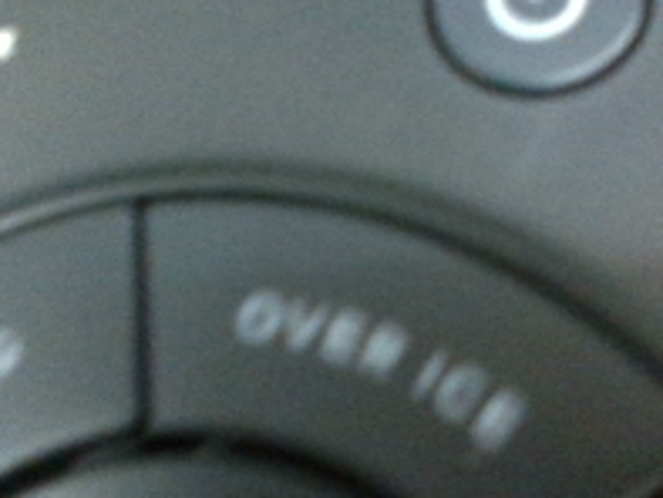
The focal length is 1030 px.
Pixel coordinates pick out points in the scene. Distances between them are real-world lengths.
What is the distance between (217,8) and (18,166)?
0.015 metres

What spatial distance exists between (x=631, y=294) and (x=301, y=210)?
18mm

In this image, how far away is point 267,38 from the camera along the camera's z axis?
6.0 centimetres

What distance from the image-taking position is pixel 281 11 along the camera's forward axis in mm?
60

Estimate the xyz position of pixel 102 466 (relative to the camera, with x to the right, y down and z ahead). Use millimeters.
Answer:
(-12, 11, 54)

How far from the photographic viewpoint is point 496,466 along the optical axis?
50 mm

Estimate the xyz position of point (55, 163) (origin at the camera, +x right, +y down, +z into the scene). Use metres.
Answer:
(-0.016, -0.005, 0.060)

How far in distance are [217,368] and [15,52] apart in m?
0.024

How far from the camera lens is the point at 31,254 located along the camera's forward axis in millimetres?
58

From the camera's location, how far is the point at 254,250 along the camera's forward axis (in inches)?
2.18

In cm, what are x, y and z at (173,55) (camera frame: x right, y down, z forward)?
(-0.9, -1.1, 6.1)

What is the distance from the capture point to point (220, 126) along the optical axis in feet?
0.193

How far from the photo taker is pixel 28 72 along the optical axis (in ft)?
0.205

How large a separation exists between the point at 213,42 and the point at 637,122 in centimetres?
2.5

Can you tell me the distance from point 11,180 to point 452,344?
0.028 metres

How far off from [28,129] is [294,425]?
0.024 m

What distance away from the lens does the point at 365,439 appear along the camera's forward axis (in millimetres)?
52

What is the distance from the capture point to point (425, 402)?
0.169ft
